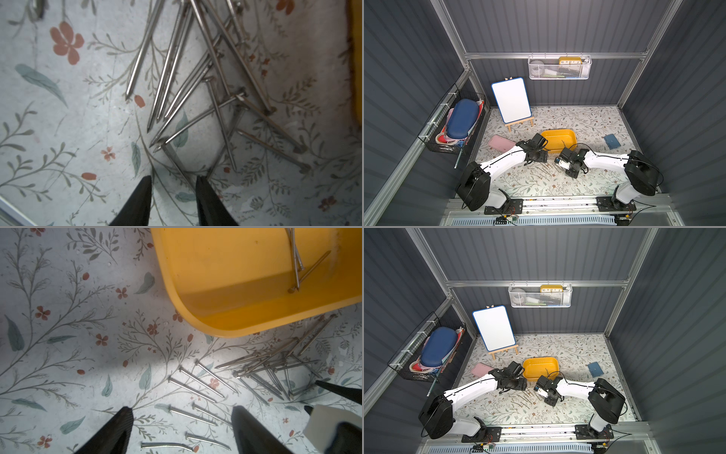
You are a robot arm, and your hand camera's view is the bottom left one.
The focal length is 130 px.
- wrist frame vert delta from the gripper's centerline to the storage box located at column 195, row 286: up: 7 centimeters
- L/R of the storage box located at column 195, row 286 w.r.t. gripper: right
- the storage box located at column 195, row 286 z-depth: 15 centimeters
